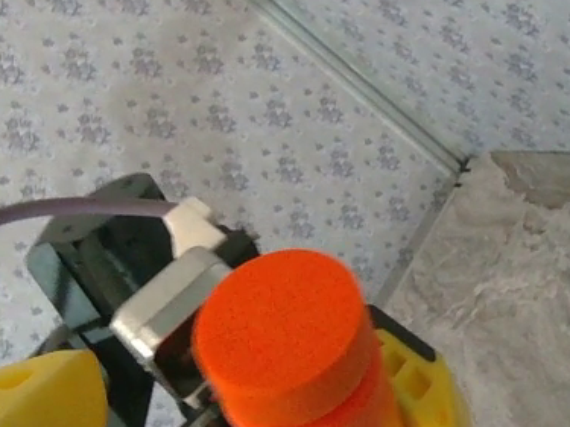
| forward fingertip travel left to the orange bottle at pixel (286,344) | 5.8cm |
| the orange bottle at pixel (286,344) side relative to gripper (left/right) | left |
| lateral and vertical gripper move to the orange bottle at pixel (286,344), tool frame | left: 1.8cm, down: 4.8cm |
